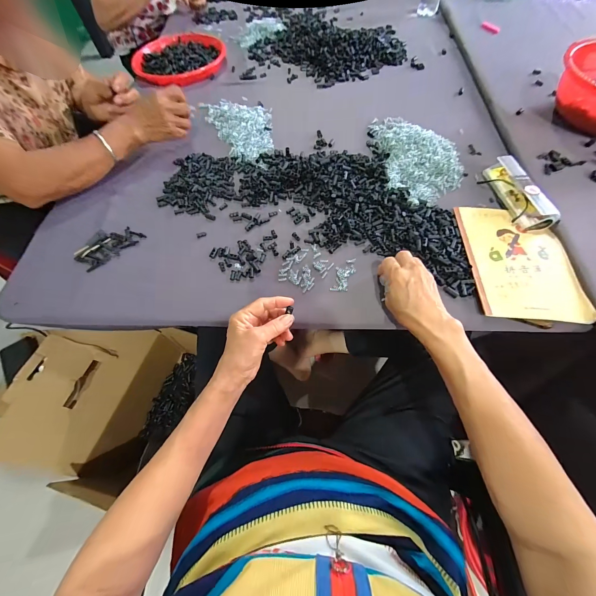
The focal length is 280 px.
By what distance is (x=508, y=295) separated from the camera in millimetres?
387

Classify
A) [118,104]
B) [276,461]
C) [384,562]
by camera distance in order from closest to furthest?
[384,562] → [276,461] → [118,104]

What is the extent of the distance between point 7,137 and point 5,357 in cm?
57.2

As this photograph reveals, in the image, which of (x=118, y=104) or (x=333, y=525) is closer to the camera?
(x=333, y=525)

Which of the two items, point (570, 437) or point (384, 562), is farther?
point (570, 437)

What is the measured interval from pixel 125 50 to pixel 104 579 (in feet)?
5.296

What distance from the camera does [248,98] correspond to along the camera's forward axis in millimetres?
705

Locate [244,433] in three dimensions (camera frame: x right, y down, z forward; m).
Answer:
(-0.081, 0.207, 0.419)

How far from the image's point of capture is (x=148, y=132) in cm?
53.7

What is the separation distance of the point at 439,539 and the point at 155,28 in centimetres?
168.5

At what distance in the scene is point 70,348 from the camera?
0.680 m

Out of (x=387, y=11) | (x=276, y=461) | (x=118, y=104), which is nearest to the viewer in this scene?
(x=276, y=461)

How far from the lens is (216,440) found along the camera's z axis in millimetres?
318

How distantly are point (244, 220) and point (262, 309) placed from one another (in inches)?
8.57

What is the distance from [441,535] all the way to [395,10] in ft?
4.680

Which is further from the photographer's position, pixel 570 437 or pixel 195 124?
pixel 195 124

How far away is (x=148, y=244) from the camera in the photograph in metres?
0.486

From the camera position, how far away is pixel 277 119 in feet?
2.135

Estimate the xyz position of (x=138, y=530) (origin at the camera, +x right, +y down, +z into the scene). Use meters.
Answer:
(-0.148, 0.215, 0.255)

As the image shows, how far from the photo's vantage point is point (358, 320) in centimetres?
39.8

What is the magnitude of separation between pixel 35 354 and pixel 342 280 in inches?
29.16

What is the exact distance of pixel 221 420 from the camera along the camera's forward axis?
0.317 meters

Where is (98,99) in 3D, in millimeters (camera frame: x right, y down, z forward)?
(-415, -412, 572)
